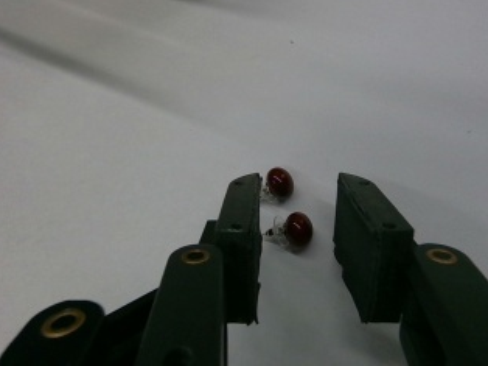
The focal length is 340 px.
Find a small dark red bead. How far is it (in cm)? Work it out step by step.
Position in the image: (278, 176)
Edge pixels: (269, 172), (290, 193)
Size in the image = sqrt((290 - 269)^2 + (193 - 172)^2) = 30 px
True size ≈ 1.0 cm
Depth = focal length * true size / size in the image = 340 * 1.0 / 30 = 11.3 cm
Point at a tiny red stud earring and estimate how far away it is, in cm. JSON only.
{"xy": [289, 234], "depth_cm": 11.2}
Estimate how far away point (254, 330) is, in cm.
10.3
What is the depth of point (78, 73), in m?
0.173
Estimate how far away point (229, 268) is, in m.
0.071
